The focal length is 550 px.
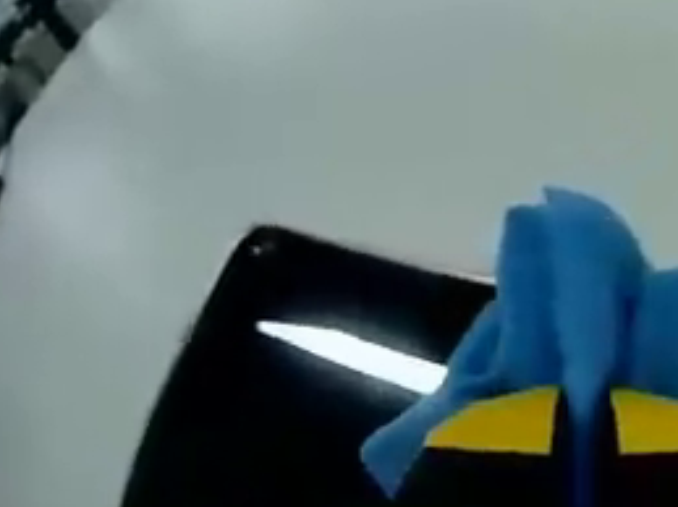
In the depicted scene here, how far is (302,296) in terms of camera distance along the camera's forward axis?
202 mm

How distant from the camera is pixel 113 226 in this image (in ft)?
1.080

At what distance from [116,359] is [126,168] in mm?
147

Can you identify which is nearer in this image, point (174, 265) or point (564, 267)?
point (564, 267)

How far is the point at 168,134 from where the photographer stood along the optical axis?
0.347m

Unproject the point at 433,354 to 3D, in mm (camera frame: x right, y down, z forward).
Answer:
(26, 30, 160)

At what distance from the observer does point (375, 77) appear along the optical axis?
0.254 metres

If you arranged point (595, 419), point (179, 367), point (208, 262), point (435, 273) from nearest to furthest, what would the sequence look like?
point (595, 419) → point (435, 273) → point (179, 367) → point (208, 262)

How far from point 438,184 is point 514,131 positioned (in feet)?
0.112

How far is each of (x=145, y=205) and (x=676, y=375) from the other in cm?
29.2

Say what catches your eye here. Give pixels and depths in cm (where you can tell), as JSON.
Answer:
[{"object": "mirror", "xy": [278, 408]}, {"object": "blue cleaning cloth", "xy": [579, 304], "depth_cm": 11.0}]

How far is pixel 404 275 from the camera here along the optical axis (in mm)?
180

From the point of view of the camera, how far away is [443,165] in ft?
0.658

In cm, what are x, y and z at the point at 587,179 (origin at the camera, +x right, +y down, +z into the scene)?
(7.9, -2.3, 16.3)

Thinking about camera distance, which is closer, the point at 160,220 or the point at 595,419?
the point at 595,419

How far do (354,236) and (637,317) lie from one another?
121 millimetres

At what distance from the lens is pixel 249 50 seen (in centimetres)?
34.7

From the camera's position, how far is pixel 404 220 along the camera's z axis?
0.198m
